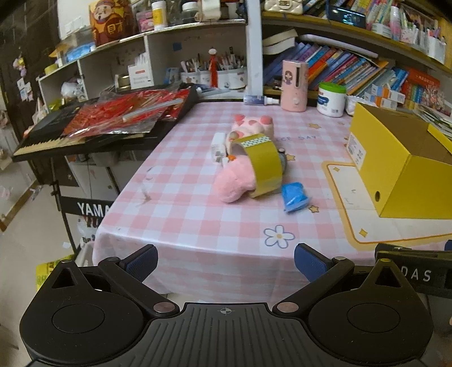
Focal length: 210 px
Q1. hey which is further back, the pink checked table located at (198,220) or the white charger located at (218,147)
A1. The white charger.

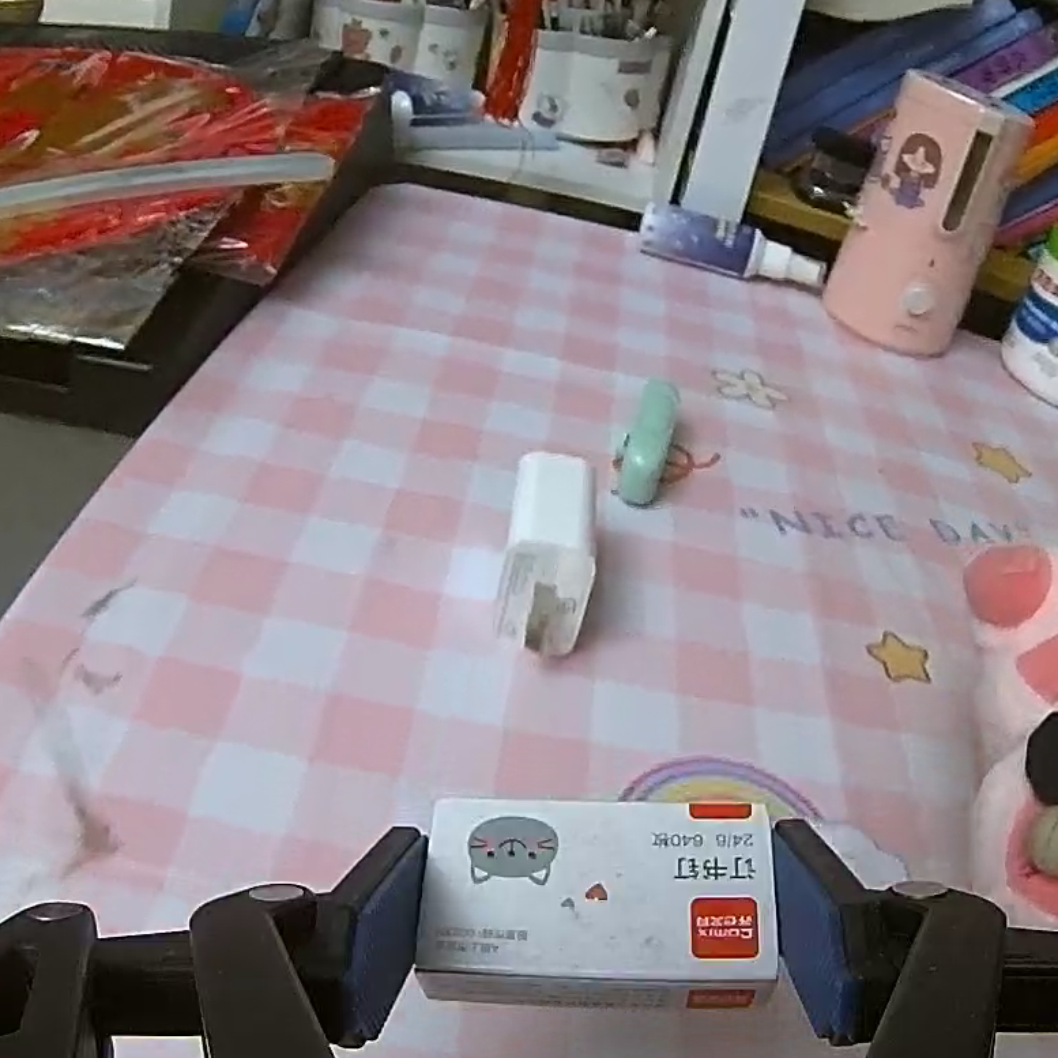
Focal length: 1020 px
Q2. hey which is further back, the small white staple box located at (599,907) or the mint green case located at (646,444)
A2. The mint green case.

